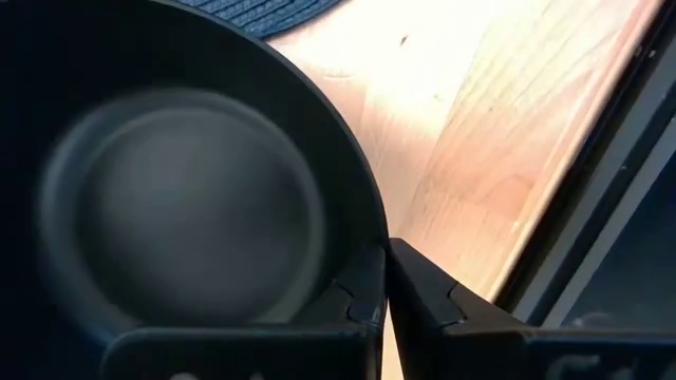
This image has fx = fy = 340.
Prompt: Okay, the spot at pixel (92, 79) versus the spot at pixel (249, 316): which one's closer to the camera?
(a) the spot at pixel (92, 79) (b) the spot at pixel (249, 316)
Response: a

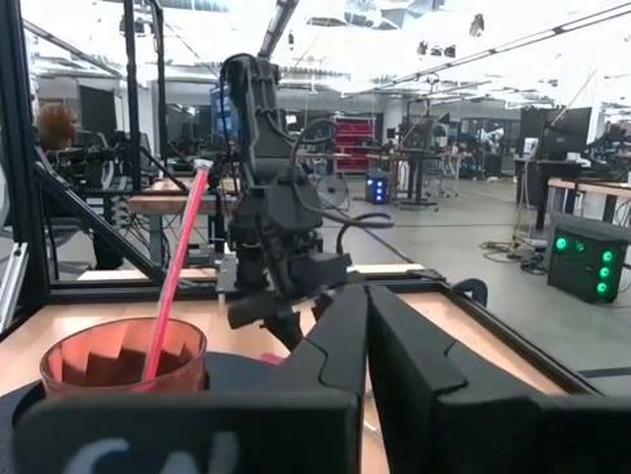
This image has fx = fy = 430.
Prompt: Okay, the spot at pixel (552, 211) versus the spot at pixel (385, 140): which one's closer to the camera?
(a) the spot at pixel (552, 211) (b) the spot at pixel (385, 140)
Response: a

